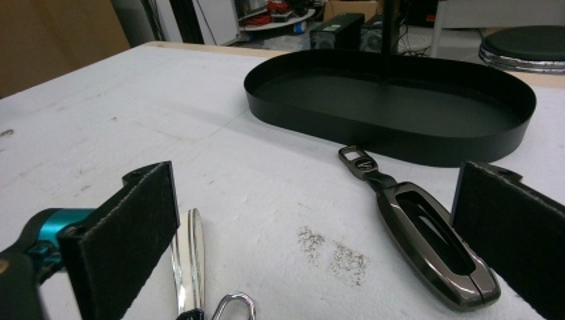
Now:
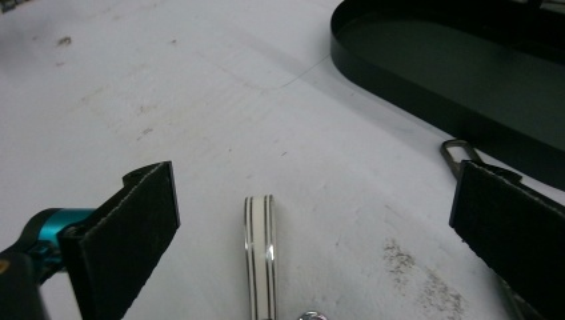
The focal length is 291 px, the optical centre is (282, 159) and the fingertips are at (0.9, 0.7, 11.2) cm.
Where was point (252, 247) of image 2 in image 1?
[179, 262]
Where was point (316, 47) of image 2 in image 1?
[237, 104]
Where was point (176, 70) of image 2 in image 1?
[115, 138]
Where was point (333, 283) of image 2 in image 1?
[256, 271]
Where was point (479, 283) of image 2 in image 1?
[376, 243]
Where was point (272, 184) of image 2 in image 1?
[200, 207]
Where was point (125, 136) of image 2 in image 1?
[63, 196]
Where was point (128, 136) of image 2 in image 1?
[65, 195]
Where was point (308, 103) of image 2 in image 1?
[231, 143]
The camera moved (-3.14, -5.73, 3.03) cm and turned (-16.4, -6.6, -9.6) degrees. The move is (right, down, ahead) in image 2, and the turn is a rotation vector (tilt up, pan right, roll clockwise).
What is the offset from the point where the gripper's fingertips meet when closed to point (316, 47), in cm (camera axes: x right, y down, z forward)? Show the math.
Match in image 1: (237, 104)
Lens distortion: small
Corrected for the turn = (237, 104) rotated by (16.4, 6.6, 9.6) degrees = (286, 7)
Parallax in y = 7 − 47 = -40 px
Pixels from centre = 7 − 159 = -152 px
Depth = (focal length × move down − pixels from centre × move ahead) / parallax = (291 × (-5.73) − (-152) × 3.03) / (-40) = (-1667.43 − (-460.56)) / (-40) = -1206.87 / (-40) = 30.2 cm
Right of the camera = (x − centre x) × depth / focal length = (316 − 282) × 30.2 / 291 = 3.5 cm
Down from the camera = (y − centre y) × depth / focal length = (47 − 159) × 30.2 / 291 = -11.6 cm
Offset = (right, down, depth) − fingertips = (3.5, -11.6, 30.2) − (0.9, 0.7, 11.2) = (2.6, -12.3, 19.0) cm
If I closed now, would that point be between the fingertips? no
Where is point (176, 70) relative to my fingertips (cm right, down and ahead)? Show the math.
Match in image 1: (115, 138)
Lens distortion: small
Corrected for the turn = (115, 138) rotated by (16.4, 6.6, 9.6) degrees = (159, 28)
Parallax in y = 28 − 70 = -42 px
Pixels from centre = 28 − 159 = -131 px
Depth = (focal length × move down − pixels from centre × move ahead) / parallax = (291 × (-5.73) − (-131) × 3.03) / (-42) = (-1667.43 − (-396.93)) / (-42) = -1270.5 / (-42) = 30.2 cm
Right of the camera ≈ -11.0 cm
Down from the camera ≈ -9.4 cm
Offset = (right, down, depth) − fingertips = (-11.0, -9.4, 30.2) − (0.9, 0.7, 11.2) = (-11.9, -10.1, 19.0) cm
If I closed now, would that point be between the fingertips? no
